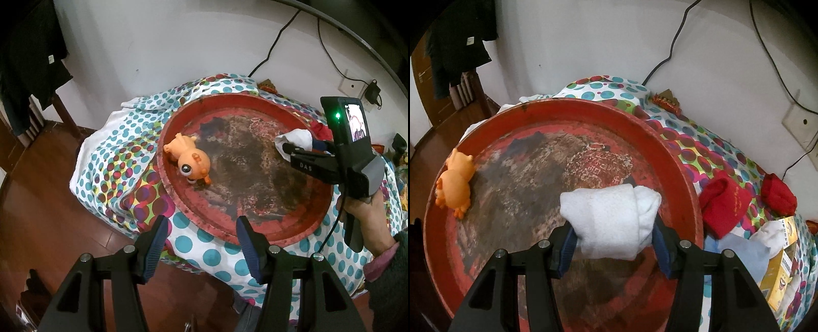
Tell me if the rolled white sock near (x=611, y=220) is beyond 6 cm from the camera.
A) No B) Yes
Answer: B
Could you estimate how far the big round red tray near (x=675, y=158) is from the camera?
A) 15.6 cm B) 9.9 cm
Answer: A
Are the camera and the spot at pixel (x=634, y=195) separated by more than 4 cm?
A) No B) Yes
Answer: B
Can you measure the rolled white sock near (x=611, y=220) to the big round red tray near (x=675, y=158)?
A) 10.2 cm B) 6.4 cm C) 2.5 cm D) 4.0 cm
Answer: A
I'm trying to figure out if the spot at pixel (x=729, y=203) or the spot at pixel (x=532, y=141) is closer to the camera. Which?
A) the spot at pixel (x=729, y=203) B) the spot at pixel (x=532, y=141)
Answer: A
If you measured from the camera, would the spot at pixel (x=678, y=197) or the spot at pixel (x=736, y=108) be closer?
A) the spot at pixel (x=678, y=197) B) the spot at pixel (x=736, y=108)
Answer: A
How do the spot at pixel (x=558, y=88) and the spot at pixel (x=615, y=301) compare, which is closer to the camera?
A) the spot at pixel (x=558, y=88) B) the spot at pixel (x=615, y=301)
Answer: B
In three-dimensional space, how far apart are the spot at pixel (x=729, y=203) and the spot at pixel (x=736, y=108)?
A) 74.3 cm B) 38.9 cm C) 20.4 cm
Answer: C
